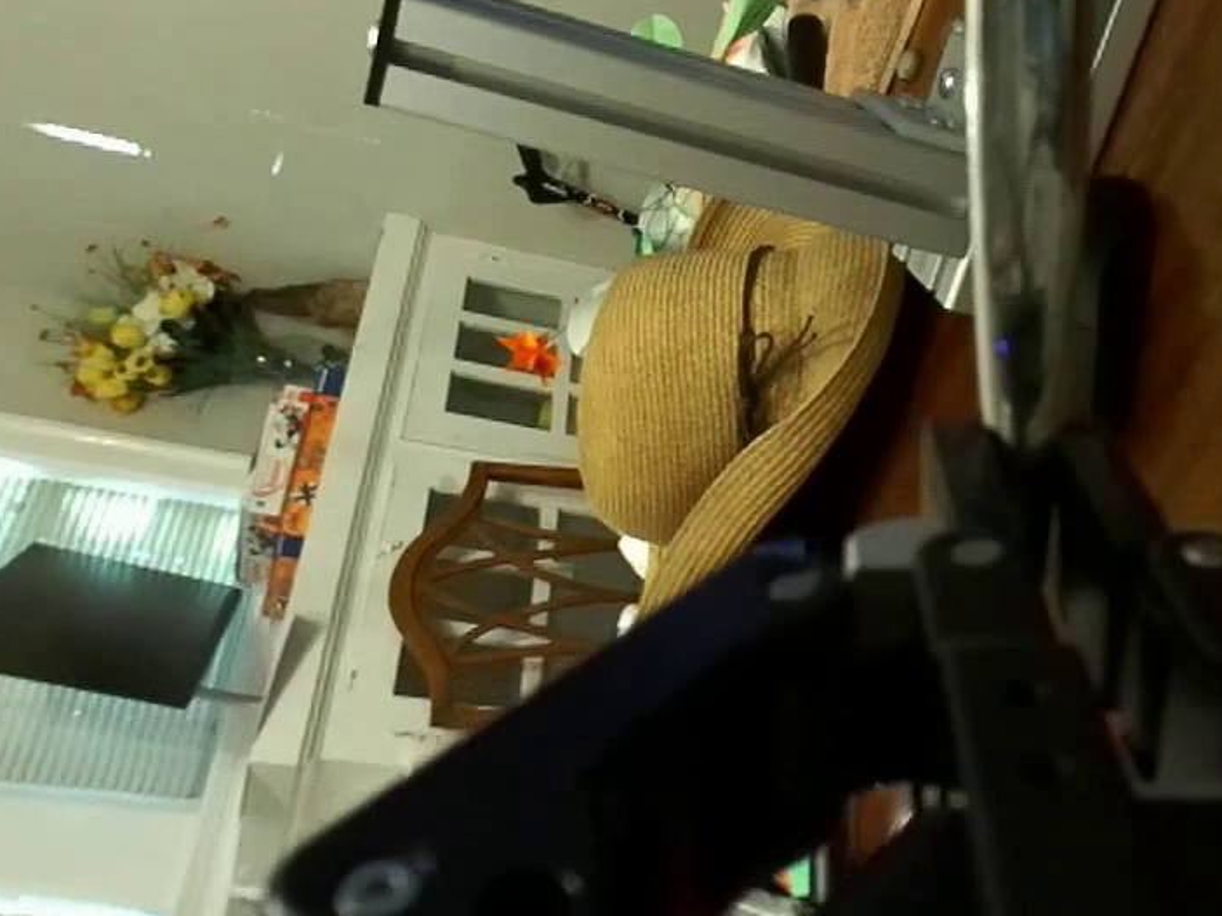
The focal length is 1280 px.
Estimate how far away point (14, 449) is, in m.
2.187
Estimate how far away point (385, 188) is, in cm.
227.7
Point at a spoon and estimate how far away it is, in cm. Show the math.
Location: (1031, 134)
Edge pixels: (965, 90), (1085, 90)
Span in the image = 1085 − 965 = 120 px
Physical span ≈ 1.3 cm
Distance from the camera = focal length × physical span / span in the image = 1280 × 1.3 / 120 = 13.9 cm
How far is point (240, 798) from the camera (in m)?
1.720
